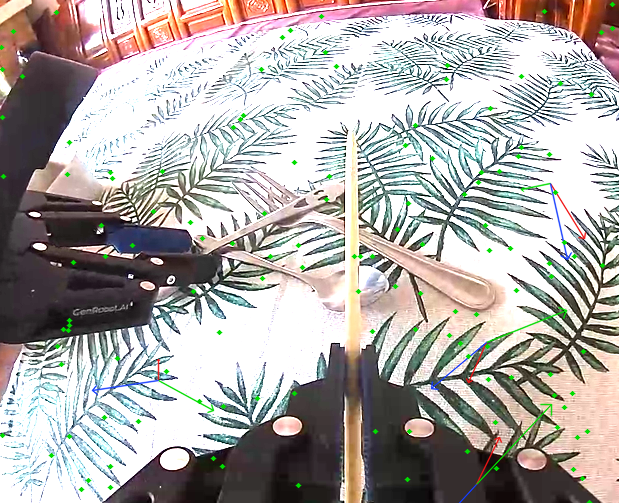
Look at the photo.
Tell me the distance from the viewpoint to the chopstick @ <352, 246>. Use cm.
Its depth is about 14.8 centimetres.

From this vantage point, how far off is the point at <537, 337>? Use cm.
Maybe 14.3 centimetres.

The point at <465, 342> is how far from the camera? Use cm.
15.3 centimetres or so.

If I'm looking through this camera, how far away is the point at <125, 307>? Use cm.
Depth: 13.0 centimetres.

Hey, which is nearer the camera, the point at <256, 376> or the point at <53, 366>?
Closer: the point at <256, 376>

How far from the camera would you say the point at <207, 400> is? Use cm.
That's 16.8 centimetres.

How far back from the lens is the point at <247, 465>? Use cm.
The point at <247, 465> sits about 6.6 centimetres away.

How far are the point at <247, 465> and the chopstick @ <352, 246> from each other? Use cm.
approx 9.9 centimetres

